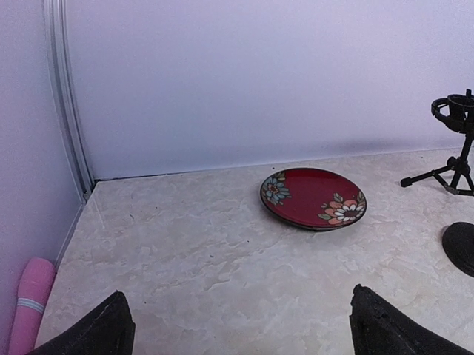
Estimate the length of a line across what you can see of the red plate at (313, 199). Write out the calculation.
Physical span ≈ 15.8 cm
Edges: (260, 189), (366, 208)
Span in pixels = √((366 − 260)² + (208 − 189)²) = 108 px
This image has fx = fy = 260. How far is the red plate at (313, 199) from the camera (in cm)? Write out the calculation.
Distance = focal length × physical span ÷ span in pixels = 260 × 15.8 ÷ 108 = 38.0 cm
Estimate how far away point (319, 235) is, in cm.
32.2
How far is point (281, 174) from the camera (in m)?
0.43
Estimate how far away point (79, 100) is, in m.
0.41
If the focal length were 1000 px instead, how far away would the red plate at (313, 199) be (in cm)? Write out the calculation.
Distance = focal length × physical span ÷ span in pixels = 1000 × 15.8 ÷ 108 = 146.3 cm
